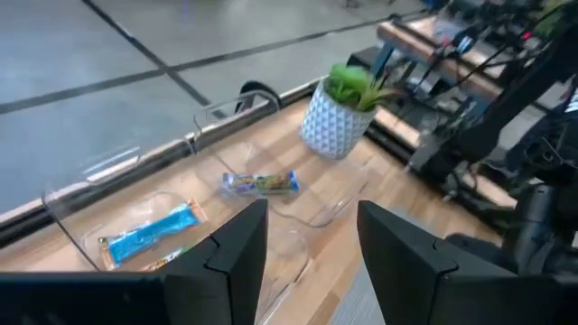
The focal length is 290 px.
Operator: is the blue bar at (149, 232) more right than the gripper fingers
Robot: No.
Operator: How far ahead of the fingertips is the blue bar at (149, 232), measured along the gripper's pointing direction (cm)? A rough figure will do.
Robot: 23
